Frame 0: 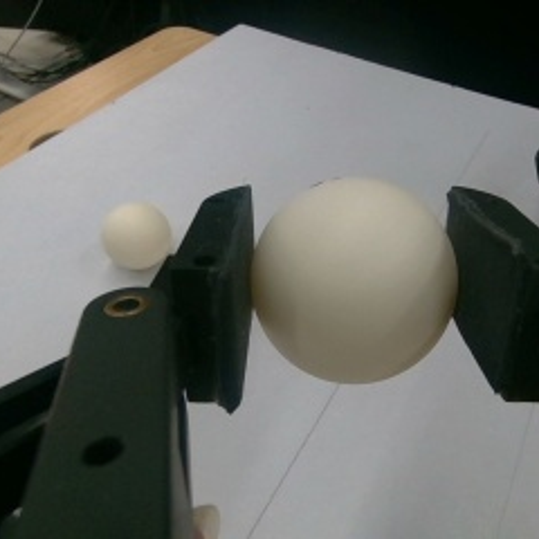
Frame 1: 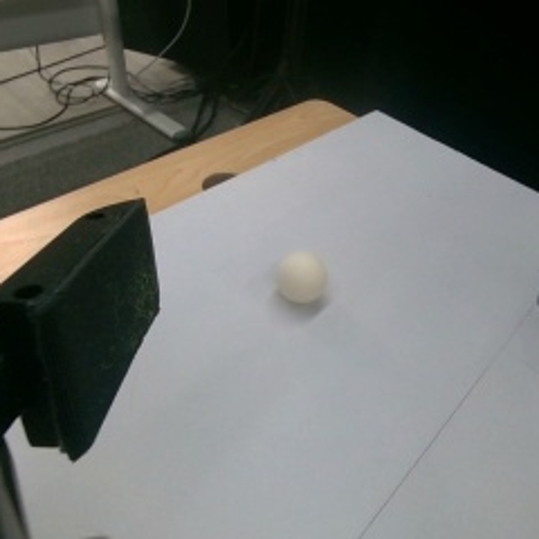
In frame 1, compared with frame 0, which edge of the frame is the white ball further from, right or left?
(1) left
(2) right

1

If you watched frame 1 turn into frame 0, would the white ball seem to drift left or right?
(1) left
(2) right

1

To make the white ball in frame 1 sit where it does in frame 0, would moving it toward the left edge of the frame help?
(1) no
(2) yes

2

